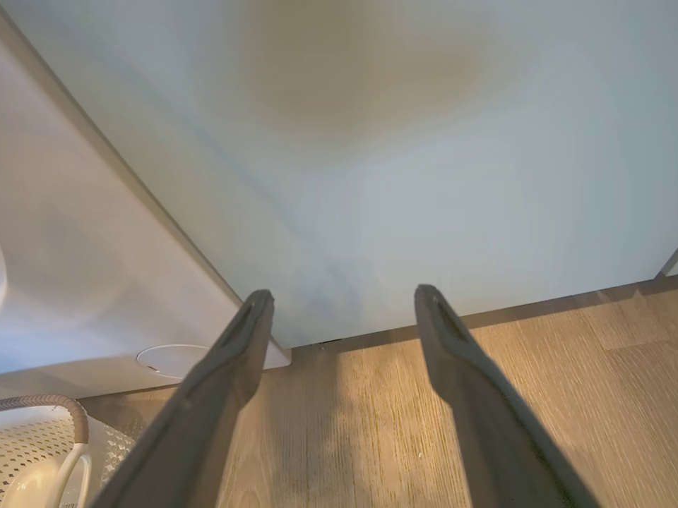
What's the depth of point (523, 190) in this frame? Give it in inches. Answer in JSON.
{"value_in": 9.5}
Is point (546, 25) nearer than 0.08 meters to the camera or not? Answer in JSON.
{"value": false}
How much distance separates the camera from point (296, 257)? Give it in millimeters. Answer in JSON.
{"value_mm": 276}
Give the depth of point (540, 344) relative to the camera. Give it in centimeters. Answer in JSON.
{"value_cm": 42.2}
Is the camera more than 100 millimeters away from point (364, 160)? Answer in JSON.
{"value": true}
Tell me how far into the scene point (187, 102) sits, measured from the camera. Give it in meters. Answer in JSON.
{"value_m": 0.173}
